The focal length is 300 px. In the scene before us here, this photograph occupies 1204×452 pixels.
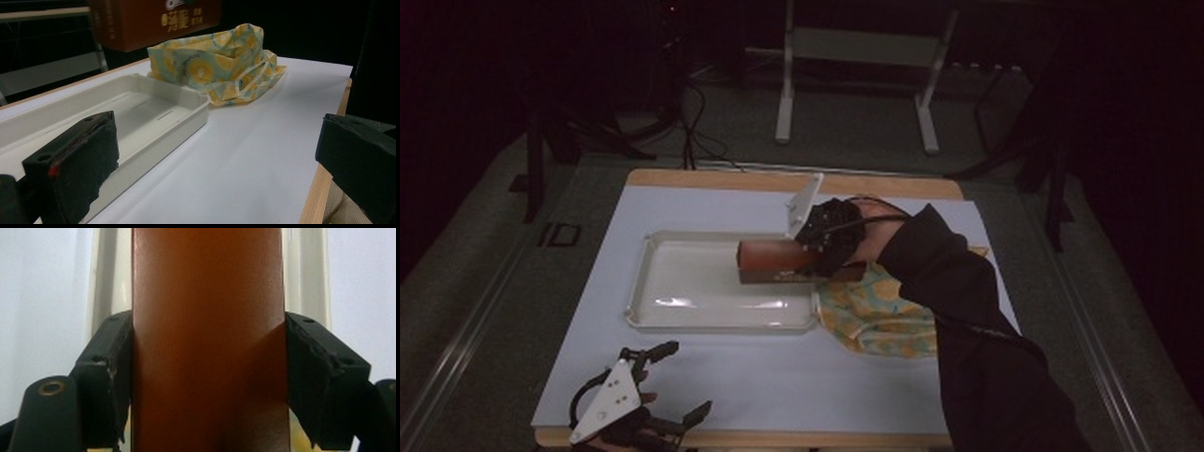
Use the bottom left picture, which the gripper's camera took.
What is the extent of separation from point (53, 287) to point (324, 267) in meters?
0.237

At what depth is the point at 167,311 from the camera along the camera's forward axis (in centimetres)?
8.0

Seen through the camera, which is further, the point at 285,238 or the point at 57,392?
the point at 285,238

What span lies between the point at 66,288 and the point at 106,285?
0.034m

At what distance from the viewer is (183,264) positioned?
0.080 m

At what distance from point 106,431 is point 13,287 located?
0.739ft

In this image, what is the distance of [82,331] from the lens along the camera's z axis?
0.833ft

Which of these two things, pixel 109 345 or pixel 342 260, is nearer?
pixel 109 345

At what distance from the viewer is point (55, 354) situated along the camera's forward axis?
0.248 m

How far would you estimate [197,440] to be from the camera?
3.15 inches

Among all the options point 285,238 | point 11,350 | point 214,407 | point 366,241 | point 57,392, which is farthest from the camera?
point 366,241

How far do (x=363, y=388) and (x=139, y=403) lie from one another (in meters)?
0.053

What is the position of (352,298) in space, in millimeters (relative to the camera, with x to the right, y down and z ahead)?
(162, -45, 327)

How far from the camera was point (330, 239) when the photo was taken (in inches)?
12.67

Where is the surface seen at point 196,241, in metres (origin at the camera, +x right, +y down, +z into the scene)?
(0.000, -0.027, 0.081)

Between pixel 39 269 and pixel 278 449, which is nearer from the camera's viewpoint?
pixel 278 449

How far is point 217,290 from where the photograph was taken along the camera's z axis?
0.081 metres

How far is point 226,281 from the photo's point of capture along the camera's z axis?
0.081 m

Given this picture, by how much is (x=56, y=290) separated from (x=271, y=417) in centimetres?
22.7

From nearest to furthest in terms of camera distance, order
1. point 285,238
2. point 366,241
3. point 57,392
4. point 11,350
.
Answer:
point 57,392 < point 11,350 < point 285,238 < point 366,241

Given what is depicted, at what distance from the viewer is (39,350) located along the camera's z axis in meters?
0.245

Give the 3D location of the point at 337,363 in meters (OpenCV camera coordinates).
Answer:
(0.030, 0.005, 0.069)

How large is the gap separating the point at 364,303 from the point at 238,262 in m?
0.300
